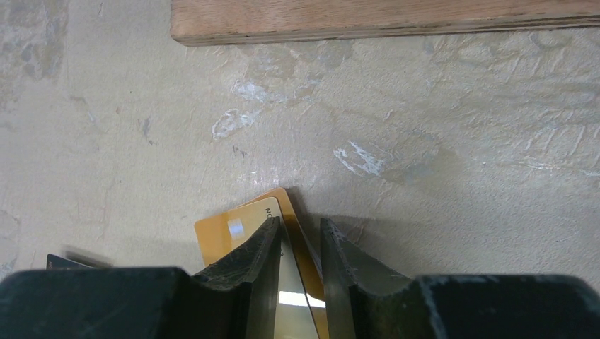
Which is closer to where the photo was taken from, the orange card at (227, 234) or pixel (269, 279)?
pixel (269, 279)
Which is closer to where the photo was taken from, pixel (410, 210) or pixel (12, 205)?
pixel (410, 210)
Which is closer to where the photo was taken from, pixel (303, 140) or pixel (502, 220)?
pixel (502, 220)
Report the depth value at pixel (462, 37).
It's roughly 131 mm from the lens.
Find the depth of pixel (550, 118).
Maybe 120 mm.
